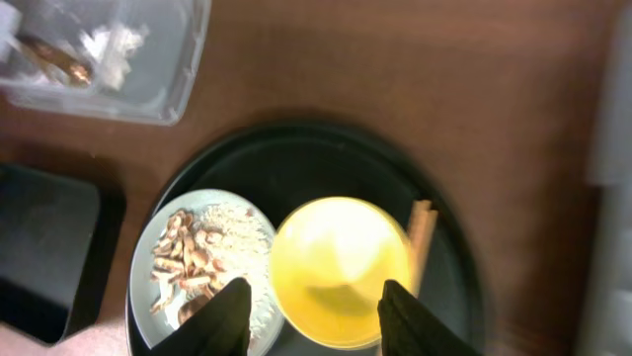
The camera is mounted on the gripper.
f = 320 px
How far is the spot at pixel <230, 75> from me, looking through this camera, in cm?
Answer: 40.2 centimetres
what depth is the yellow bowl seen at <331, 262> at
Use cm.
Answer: 31.0 centimetres
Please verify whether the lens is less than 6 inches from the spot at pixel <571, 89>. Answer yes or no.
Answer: no
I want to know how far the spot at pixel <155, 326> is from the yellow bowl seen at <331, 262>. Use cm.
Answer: 21.7 centimetres
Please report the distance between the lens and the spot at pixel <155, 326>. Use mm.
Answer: 357 millimetres
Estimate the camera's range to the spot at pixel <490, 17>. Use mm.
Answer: 320 millimetres
